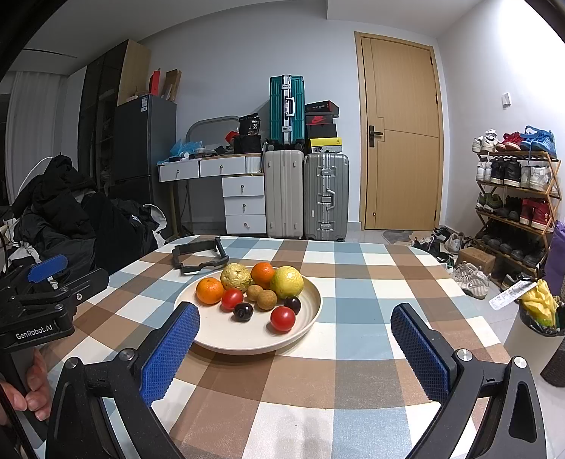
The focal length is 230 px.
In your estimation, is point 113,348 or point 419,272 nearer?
point 113,348

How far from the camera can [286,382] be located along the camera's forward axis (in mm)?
188

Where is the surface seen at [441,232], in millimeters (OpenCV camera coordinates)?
(1554, 15, 1898)

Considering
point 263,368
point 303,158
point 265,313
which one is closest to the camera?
point 263,368

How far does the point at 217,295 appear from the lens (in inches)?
12.46

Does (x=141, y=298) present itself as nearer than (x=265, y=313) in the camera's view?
No

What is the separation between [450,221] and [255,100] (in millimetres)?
2453

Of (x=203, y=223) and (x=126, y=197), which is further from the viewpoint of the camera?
(x=203, y=223)

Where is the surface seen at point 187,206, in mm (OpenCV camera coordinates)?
(-1054, -266, 2412)

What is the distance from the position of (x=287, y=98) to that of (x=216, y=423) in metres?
1.963

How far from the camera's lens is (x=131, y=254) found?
73.2 centimetres

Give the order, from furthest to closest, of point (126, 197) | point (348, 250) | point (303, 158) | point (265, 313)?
point (126, 197)
point (303, 158)
point (348, 250)
point (265, 313)

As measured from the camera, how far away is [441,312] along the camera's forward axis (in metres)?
0.267

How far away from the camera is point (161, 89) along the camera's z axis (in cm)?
209.7

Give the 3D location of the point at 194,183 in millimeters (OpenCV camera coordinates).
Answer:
(-962, -506, 2366)

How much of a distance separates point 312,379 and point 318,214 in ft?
5.491

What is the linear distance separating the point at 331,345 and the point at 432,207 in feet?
8.453

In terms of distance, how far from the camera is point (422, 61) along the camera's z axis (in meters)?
1.760

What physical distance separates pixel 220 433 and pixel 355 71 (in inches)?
105.51

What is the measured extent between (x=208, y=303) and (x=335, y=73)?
97.04 inches

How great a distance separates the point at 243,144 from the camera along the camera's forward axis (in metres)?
1.834

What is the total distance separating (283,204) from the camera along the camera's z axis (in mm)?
1859

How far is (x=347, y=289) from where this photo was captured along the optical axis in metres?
0.362
